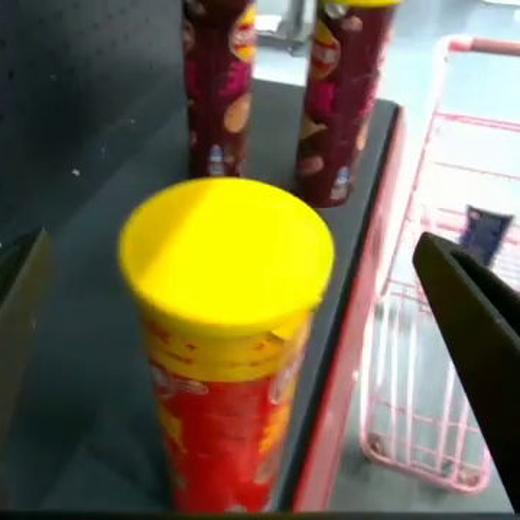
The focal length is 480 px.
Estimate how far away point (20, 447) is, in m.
0.330
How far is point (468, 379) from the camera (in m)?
0.102
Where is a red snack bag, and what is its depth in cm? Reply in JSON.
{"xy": [218, 20], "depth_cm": 41.5}
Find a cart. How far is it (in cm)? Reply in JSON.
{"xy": [421, 438], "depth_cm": 123.2}
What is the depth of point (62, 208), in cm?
51.5
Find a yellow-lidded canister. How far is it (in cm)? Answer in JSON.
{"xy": [224, 253], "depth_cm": 15.6}
